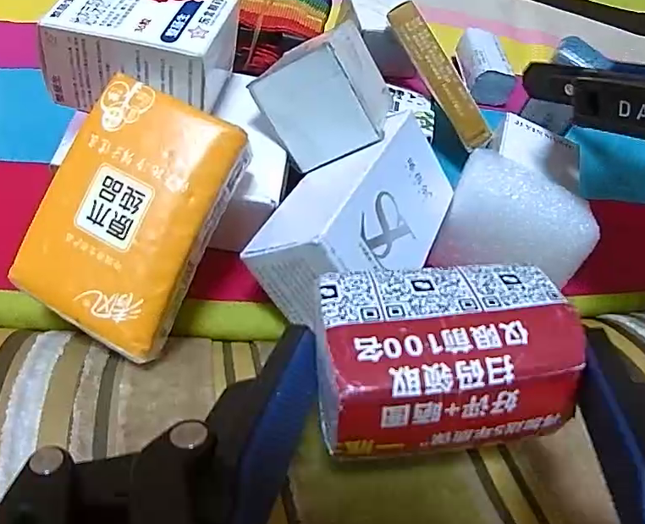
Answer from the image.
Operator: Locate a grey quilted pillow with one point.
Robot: no grey quilted pillow visible
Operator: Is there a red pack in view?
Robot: yes
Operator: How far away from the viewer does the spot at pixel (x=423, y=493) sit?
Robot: 12.6 cm
